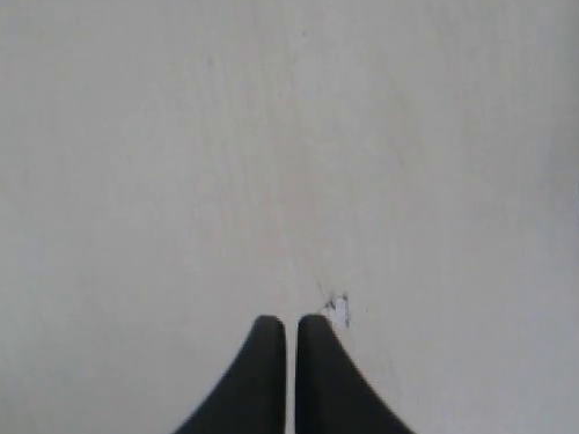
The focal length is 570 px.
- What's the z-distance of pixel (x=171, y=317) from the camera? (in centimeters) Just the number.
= 18.8
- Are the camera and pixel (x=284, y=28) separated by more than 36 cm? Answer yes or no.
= No.
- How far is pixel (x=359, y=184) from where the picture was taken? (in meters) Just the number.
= 0.154
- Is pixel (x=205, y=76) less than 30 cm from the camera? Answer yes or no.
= Yes.
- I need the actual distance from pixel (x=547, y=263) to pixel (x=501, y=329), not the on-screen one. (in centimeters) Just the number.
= 2.3
